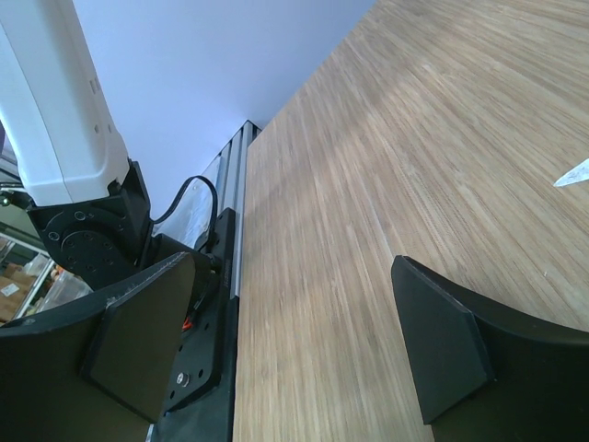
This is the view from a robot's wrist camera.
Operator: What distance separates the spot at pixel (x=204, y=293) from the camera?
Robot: approximately 30.7cm
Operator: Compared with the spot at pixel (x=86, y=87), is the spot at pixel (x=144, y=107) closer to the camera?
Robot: no
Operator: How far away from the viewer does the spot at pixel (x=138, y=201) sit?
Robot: approximately 27.6cm
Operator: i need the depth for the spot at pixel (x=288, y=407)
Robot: approximately 19.0cm
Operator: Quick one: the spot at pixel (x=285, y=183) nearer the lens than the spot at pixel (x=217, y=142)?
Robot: yes
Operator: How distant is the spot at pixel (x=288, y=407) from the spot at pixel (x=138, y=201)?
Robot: approximately 18.4cm
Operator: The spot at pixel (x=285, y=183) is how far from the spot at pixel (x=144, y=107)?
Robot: approximately 32.5cm
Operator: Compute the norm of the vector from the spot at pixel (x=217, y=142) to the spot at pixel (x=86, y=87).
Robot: approximately 36.7cm
